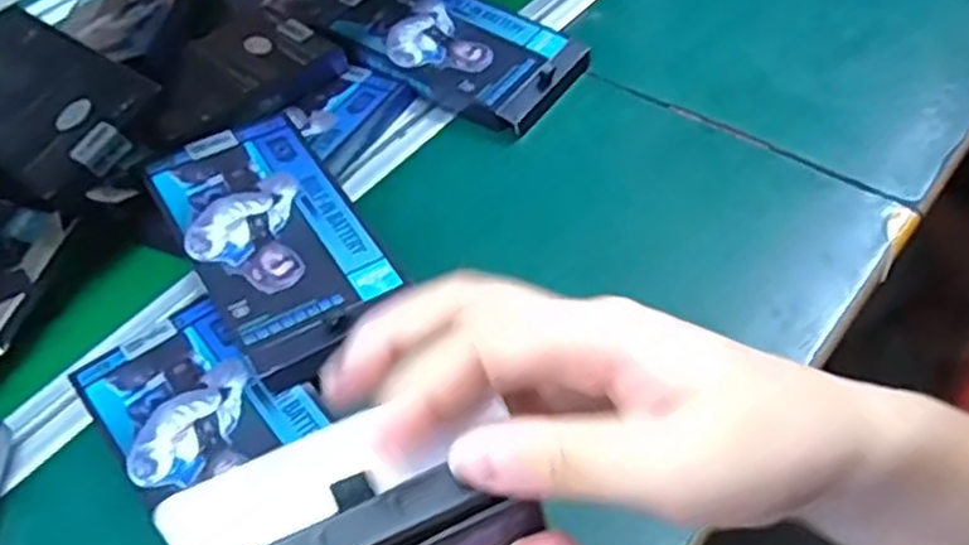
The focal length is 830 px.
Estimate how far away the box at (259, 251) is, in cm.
46.6
